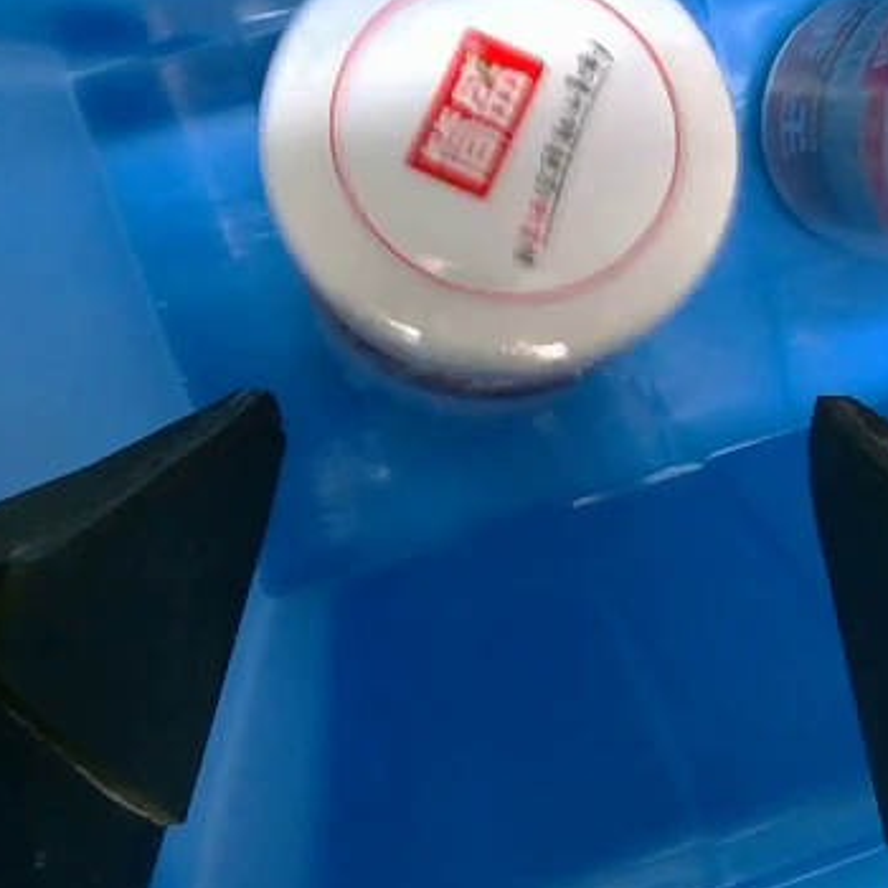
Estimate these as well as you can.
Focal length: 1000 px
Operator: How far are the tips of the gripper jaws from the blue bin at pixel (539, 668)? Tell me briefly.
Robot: Looks like 7.4 cm.
